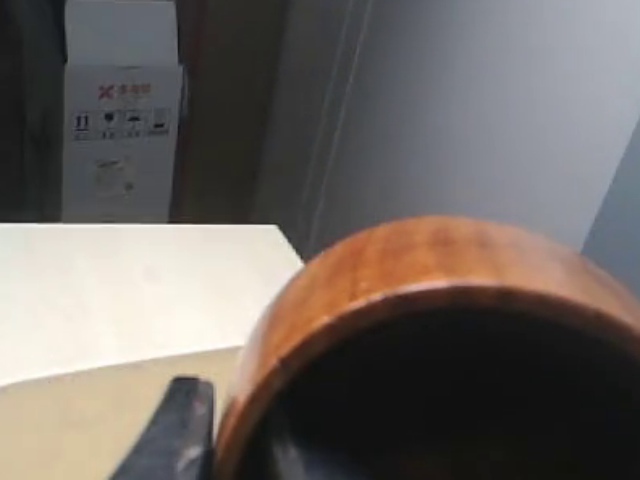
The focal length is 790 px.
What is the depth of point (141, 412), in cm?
33.5
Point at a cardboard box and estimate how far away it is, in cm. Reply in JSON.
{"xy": [123, 75], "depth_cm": 137.8}
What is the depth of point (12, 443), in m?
0.305
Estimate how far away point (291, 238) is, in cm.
163.1
